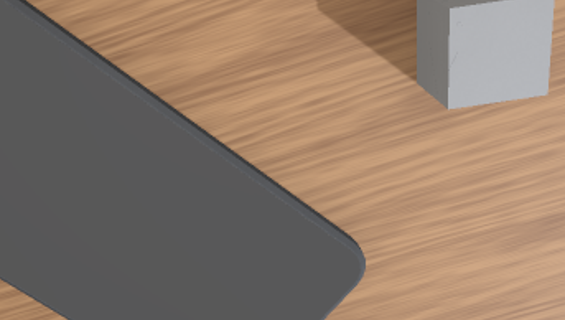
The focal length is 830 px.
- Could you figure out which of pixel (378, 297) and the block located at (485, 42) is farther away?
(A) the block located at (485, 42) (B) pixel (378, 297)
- B
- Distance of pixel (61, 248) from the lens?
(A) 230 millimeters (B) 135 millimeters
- A
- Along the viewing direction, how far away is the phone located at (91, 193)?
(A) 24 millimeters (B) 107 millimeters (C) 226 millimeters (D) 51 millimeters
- C
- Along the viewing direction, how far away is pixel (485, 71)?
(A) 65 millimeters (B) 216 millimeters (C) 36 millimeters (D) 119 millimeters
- B
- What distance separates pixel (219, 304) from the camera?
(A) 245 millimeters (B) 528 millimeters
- A
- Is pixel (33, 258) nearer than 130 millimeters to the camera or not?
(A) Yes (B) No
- B
